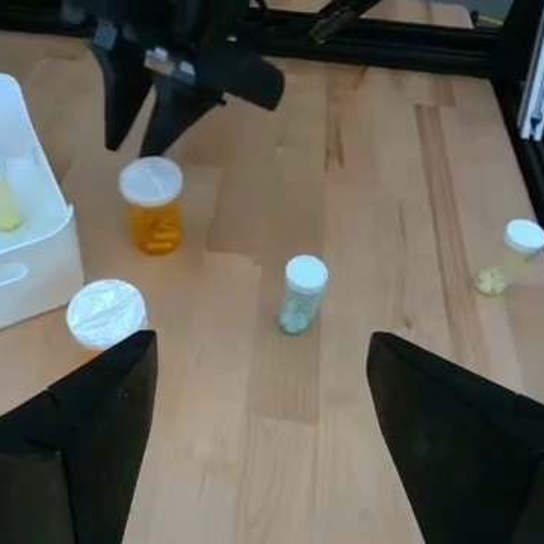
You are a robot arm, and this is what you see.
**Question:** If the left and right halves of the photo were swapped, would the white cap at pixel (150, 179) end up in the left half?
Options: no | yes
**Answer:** no

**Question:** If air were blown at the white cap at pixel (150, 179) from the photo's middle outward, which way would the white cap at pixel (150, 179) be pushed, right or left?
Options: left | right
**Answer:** left

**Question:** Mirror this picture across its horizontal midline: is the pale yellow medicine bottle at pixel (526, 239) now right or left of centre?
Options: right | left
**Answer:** right

